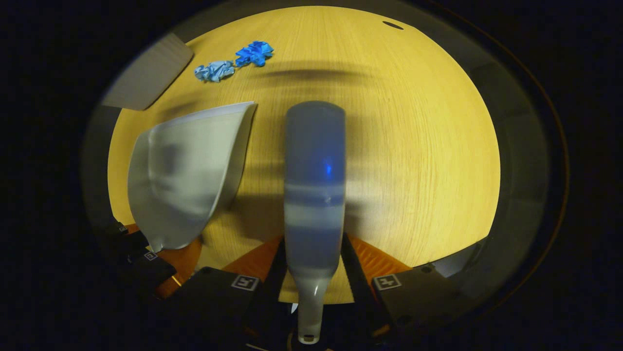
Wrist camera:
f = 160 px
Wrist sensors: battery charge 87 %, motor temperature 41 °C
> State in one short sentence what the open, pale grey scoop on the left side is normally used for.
It is normally used for collecting swept-up dirt and debris.
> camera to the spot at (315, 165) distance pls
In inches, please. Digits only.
3.2
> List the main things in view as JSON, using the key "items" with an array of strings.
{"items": ["dustpan", "long grey-blue object with a narrow handle-like end", "two crumpled blue pieces", "wooden table", "gripper fingers"]}
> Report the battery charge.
87 %
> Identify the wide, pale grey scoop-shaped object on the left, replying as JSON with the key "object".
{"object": "dustpan"}
